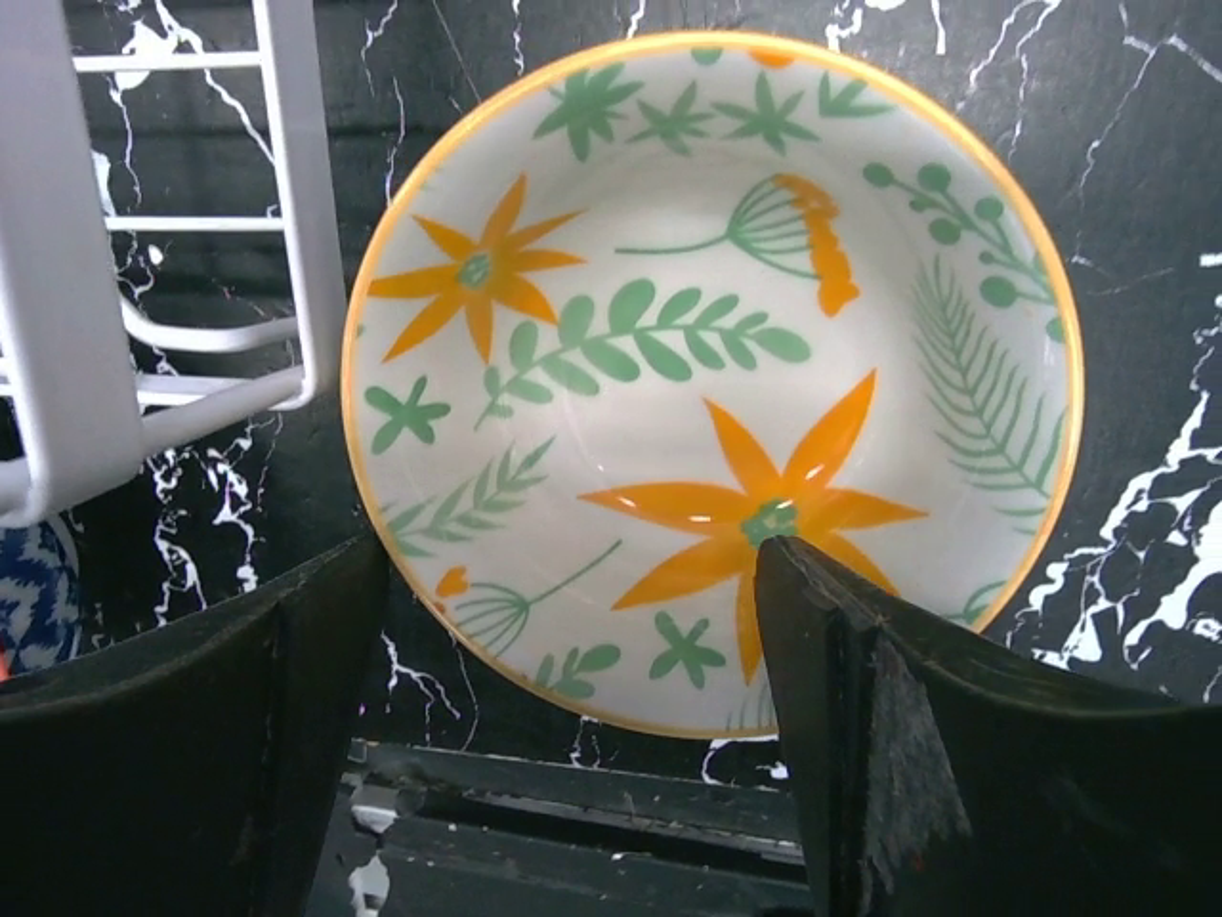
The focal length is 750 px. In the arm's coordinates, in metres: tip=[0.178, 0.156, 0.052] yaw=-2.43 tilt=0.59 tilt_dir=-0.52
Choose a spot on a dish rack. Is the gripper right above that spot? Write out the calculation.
Dish rack: at (86, 425)
Spot straight below the gripper: (582, 532)
Error right in the image ~ -0.038 m
Error up in the image ~ 0.040 m
Image right, in the arm's axes = (cos(yaw), sin(yaw)) = (cos(-2.43), sin(-2.43)) = (-0.757, -0.653)
Image up, in the arm's axes = (-sin(yaw), cos(yaw)) = (0.653, -0.757)
Move = error right * image right + error up * image up = -0.038 * (-0.757, -0.653) + 0.040 * (0.653, -0.757) = (0.055, -0.005) m
Target = tip + move = (0.178, 0.156) + (0.055, -0.005) = (0.233, 0.151) m
Distance to move = sqrt(0.055**2 + (-0.005)**2) = 0.055 m
Lined up (within 0.02 m)? 0.055 >= 0.02, so no
